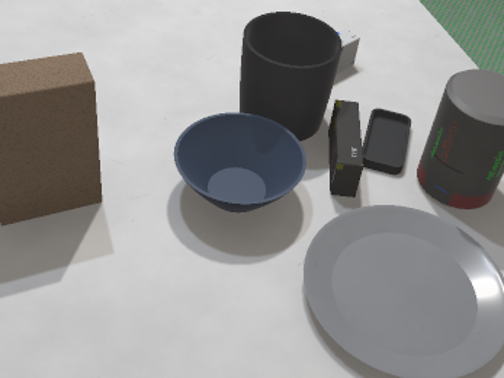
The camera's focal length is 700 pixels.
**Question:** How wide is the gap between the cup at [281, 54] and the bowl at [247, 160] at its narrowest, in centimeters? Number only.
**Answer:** 1.6

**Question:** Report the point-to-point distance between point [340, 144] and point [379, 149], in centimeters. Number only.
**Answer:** 7.4

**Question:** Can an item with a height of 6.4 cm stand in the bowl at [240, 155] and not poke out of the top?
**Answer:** No

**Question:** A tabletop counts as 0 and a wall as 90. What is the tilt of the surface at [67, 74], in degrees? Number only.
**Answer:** 0

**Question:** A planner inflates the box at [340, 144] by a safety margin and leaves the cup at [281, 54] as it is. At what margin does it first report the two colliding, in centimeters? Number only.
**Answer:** 0.6

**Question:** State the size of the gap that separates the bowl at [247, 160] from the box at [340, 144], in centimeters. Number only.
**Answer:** 2.8

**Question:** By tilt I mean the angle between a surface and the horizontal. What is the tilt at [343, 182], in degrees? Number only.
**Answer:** 90

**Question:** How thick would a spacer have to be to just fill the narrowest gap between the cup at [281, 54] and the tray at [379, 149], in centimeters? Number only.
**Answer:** 4.4

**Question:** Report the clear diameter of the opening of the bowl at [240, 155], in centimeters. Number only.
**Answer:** 10.6

